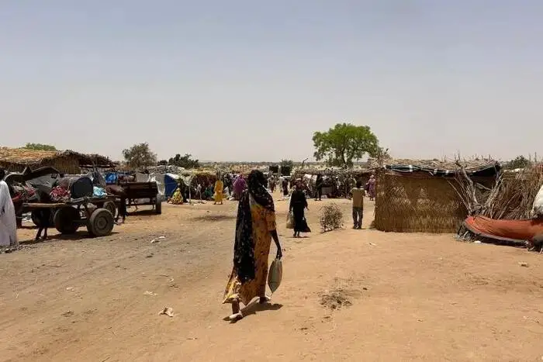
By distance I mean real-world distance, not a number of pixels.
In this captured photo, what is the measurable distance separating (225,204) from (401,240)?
1730cm

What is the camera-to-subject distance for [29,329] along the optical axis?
5719 millimetres

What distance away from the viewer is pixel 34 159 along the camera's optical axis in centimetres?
2195

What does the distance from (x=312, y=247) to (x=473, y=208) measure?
497cm

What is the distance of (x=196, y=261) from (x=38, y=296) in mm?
3524

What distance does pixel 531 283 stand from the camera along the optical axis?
7.36 meters

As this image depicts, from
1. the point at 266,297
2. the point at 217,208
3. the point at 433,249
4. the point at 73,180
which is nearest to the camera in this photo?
the point at 266,297

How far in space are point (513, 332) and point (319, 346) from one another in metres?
2.05

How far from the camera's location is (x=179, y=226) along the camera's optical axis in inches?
655

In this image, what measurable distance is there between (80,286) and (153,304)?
171 cm

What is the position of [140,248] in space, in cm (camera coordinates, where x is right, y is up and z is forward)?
(-318, -163, 1162)

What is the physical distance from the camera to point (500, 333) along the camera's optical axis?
4.90 metres

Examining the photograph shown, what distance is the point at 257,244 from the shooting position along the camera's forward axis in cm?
578

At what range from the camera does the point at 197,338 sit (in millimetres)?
5238

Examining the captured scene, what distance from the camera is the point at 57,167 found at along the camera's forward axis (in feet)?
75.4

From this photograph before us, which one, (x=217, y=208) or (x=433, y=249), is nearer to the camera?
(x=433, y=249)

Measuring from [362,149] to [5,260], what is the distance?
196 ft

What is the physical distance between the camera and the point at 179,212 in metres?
22.5

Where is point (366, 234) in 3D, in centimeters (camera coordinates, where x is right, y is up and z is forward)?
(264, -149, 1335)

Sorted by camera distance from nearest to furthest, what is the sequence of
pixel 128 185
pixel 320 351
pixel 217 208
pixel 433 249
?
pixel 320 351
pixel 433 249
pixel 128 185
pixel 217 208

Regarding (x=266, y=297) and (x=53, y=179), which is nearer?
(x=266, y=297)

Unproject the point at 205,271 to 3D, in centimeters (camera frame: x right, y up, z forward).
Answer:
(-124, -171, 906)

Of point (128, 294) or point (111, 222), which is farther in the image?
point (111, 222)
